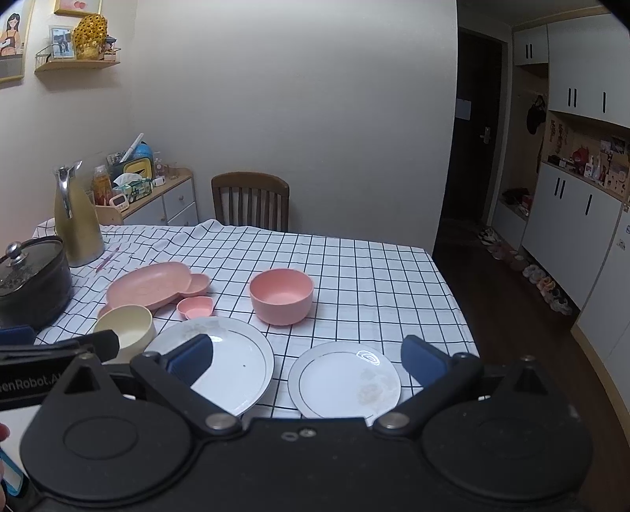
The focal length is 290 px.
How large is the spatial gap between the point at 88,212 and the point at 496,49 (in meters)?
3.565

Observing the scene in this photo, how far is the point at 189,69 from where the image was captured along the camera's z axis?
1.127 m

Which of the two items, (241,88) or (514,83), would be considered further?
(514,83)

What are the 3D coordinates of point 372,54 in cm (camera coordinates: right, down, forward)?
(28.5, -95.3, 104.0)

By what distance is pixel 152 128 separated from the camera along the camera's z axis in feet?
4.266

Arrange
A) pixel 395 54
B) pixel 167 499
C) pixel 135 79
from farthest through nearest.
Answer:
pixel 135 79, pixel 395 54, pixel 167 499

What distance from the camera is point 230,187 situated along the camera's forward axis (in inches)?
55.90

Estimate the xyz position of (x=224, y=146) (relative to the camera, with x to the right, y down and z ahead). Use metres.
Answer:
(-0.424, -0.606, 1.339)

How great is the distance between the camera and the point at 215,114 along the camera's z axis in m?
1.255

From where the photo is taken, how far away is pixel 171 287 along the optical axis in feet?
1.898

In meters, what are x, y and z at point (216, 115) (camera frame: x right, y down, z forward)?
(-0.457, -0.750, 1.260)

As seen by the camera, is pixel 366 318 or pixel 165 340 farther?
pixel 366 318

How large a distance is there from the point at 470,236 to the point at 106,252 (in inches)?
117.34

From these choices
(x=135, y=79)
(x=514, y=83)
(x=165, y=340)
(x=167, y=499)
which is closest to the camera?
(x=167, y=499)

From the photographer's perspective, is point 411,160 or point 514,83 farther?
point 514,83

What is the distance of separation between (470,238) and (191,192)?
2.558 m

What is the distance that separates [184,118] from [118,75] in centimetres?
47.1

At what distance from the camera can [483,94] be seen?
2.236 m

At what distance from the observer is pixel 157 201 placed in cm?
112.8

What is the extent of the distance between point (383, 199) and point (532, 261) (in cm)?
179.5

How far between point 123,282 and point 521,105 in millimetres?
3458

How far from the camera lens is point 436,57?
99.6 cm

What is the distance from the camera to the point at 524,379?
2.80 inches
